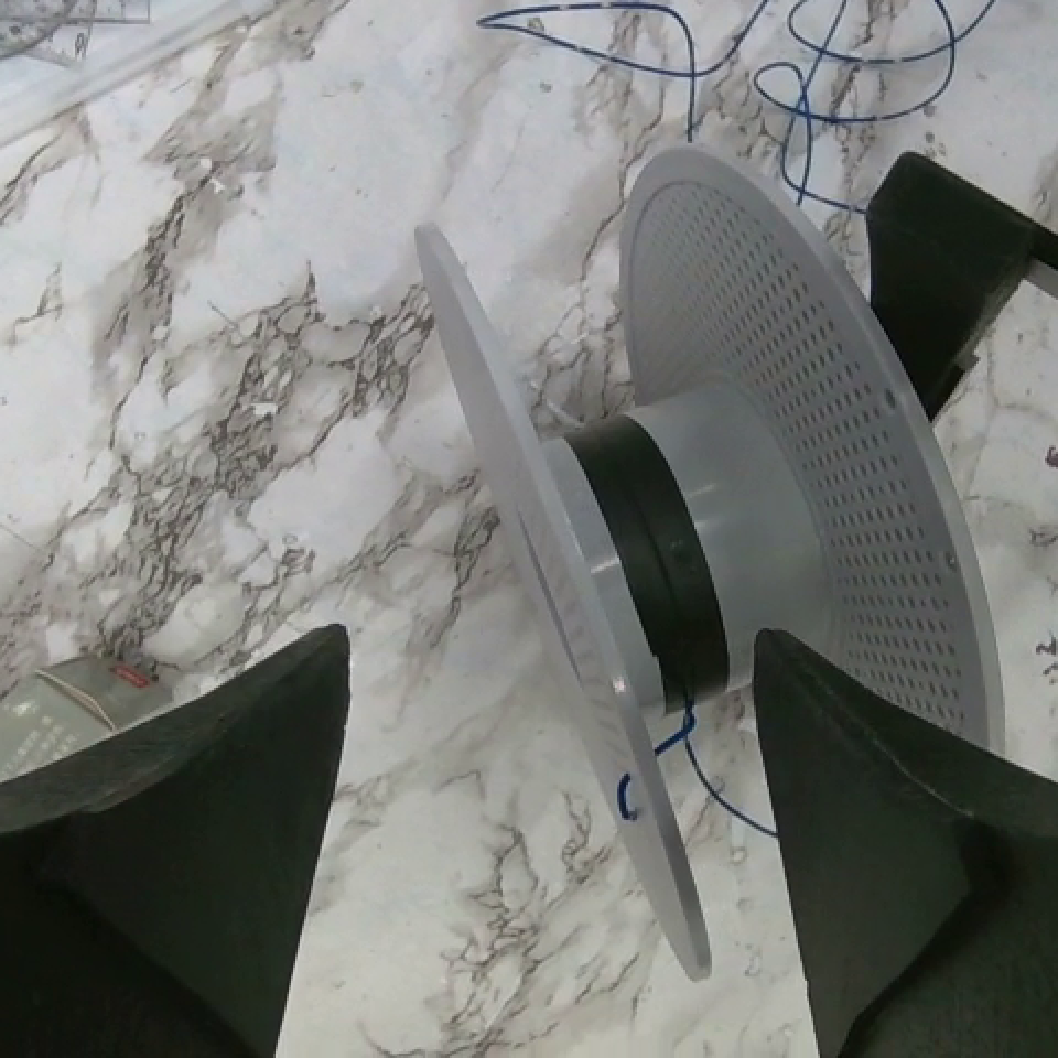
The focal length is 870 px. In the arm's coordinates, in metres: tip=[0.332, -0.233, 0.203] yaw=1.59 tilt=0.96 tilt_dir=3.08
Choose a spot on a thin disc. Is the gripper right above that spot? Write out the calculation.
Thin disc: pixel (741, 298)
Spot straight below the gripper: (518, 627)
Gap right in the picture ≈ 0.045 m
Gap up in the picture ≈ 0.076 m
Picture right, in the arm's axes = (cos(yaw), sin(yaw)) = (cos(1.59), sin(1.59)) = (-0.019, 1.000)
Picture up, in the arm's axes = (-sin(yaw), cos(yaw)) = (-1.000, -0.019)
Move = gap right * picture right + gap up * picture up = 0.045 * (-0.019, 1.000) + 0.076 * (-1.000, -0.019) = (-0.077, 0.044) m
Goal = tip + move = (0.332, -0.233) + (-0.077, 0.044) = (0.255, -0.189) m
Distance to move = sqrt((-0.077)^2 + 0.044^2) = 0.089 m
Lined up (within 0.02 m)? 0.089 >= 0.02, so no
